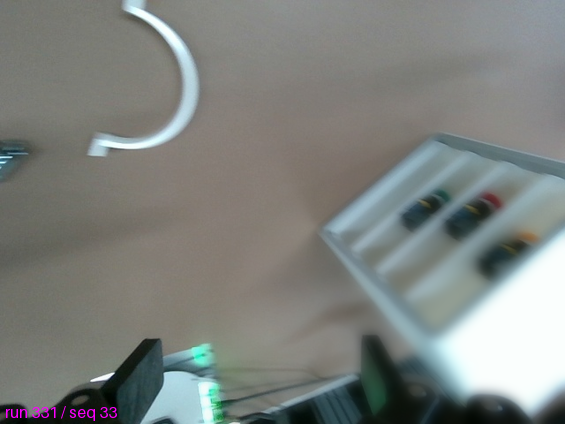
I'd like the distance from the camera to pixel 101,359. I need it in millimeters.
approx. 562 mm
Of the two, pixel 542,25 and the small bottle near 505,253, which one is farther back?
pixel 542,25
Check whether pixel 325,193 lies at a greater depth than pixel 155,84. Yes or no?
yes
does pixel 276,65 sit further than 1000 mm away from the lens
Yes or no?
no
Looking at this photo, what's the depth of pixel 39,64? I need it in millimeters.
approx. 377 mm
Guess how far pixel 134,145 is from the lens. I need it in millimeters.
approx. 434 mm
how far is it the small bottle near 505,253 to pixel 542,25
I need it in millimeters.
approx. 446 mm
